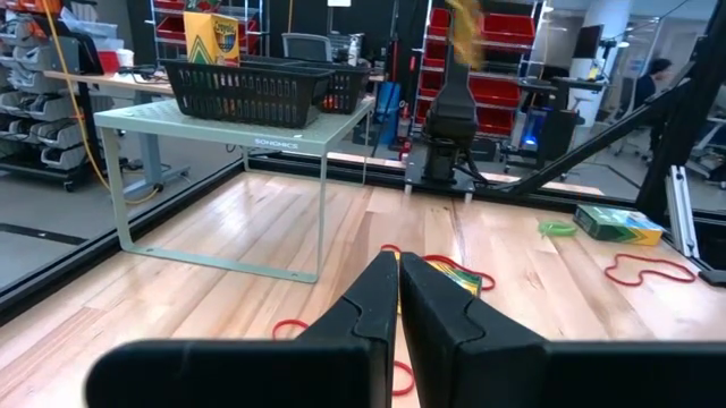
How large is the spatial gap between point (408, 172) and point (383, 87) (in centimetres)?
305.1

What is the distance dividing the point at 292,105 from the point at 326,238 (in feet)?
0.627

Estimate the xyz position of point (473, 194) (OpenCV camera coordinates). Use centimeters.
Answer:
(19.2, -2.3, 65.7)

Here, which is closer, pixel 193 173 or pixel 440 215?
pixel 440 215

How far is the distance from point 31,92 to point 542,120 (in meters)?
3.934

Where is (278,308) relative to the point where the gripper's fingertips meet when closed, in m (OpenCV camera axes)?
(-0.093, 0.077, 0.237)

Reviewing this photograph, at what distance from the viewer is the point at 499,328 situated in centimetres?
6.2

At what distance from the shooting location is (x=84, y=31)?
78.73 inches

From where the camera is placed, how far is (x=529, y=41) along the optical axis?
3.485 metres

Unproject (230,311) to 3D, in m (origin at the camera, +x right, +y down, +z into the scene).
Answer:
(-0.124, 0.096, 0.337)

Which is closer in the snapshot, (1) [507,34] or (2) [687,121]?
(2) [687,121]

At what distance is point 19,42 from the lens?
2.032 m

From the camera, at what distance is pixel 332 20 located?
3.681 meters

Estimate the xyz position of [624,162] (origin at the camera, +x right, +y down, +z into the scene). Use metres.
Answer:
(2.545, -0.441, 3.586)

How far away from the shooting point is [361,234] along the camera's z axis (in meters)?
0.501

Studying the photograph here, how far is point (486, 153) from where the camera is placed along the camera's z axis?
3619 millimetres

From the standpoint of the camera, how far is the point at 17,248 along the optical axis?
68.64 inches

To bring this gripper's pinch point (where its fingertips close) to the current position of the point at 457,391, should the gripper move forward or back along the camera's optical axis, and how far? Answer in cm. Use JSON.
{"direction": "back", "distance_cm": 5.0}

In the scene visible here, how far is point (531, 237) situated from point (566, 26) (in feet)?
13.259

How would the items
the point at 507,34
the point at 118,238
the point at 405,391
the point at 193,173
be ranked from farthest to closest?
the point at 507,34
the point at 193,173
the point at 118,238
the point at 405,391

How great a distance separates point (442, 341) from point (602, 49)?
4314 mm

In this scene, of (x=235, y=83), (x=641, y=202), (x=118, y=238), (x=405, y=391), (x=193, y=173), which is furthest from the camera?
(x=193, y=173)

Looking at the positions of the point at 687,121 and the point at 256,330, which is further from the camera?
the point at 687,121

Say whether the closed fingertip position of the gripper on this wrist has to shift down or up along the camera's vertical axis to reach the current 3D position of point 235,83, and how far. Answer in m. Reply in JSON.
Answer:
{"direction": "up", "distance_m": 0.136}

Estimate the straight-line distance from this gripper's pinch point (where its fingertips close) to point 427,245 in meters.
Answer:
0.389

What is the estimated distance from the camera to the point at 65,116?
2.204 meters

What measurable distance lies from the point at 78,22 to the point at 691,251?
2.738 m
